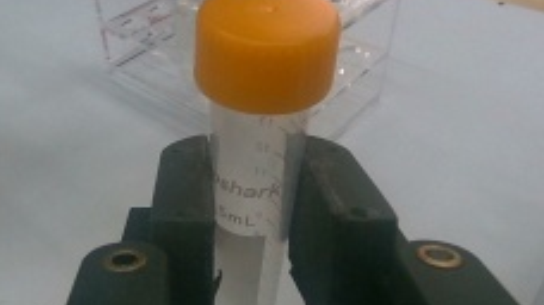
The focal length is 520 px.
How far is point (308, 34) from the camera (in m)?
0.063
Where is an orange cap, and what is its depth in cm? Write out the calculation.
Pixel: (268, 25)
Edge pixels: (196, 48), (335, 48)
Size in pixels = 335 - 196 = 139 px
Actual size ~ 1.8 cm
Depth = focal length * actual size / size in pixels = 520 * 1.8 / 139 = 6.7 cm
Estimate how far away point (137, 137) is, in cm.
28.8
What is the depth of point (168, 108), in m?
0.307
